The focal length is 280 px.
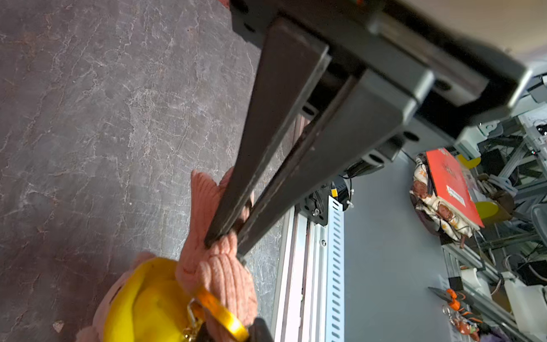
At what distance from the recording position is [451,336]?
647mm

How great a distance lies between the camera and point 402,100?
0.09 meters

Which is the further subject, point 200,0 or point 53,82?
point 200,0

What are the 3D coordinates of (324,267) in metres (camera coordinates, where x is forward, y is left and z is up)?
(0.474, -0.078, -0.147)

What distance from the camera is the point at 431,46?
97 mm

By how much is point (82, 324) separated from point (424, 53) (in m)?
0.31

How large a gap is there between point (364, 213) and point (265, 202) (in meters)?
0.55

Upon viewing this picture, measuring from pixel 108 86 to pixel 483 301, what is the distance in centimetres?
92.8

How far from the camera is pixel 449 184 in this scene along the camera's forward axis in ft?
2.69

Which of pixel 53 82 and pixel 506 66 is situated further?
pixel 53 82

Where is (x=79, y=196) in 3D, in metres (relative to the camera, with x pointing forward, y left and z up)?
(0.269, 0.205, -0.026)

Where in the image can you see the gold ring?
[222, 315]

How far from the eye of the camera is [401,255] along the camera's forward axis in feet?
2.12

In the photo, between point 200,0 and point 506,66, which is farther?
point 200,0

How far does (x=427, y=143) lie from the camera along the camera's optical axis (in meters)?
0.13

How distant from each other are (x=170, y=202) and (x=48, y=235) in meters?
0.13

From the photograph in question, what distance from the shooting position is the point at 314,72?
93mm

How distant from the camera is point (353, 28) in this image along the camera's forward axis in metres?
0.09
